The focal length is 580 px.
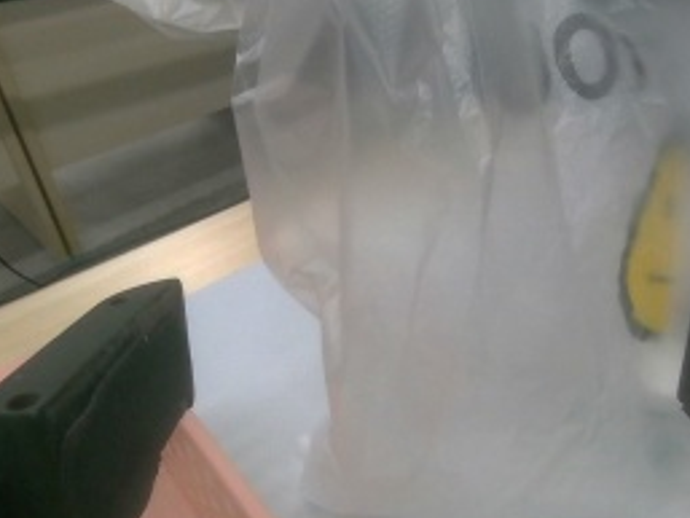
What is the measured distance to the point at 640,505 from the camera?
0.260 metres

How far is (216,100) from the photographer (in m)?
1.676

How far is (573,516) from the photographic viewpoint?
0.843 ft

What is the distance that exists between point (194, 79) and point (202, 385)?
142.2 cm

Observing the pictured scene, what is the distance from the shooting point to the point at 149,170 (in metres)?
1.857

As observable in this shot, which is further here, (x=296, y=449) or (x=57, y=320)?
(x=57, y=320)

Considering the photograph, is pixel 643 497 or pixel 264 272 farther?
pixel 264 272

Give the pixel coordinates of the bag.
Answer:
(535,240)

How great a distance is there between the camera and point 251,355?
1.102 feet

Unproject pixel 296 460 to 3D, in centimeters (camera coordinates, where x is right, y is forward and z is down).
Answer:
(-2.3, 28.2, 9.8)

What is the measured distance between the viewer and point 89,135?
57.01 inches

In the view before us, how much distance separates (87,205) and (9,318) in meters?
1.409

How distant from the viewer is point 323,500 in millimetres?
266

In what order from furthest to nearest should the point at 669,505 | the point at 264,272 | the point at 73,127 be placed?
the point at 73,127, the point at 264,272, the point at 669,505

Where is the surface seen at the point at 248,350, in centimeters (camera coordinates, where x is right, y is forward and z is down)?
(-5.5, 34.0, 5.3)

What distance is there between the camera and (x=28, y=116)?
131.9cm

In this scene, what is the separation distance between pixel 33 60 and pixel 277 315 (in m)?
1.215

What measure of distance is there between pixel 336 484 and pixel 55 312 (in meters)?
0.253
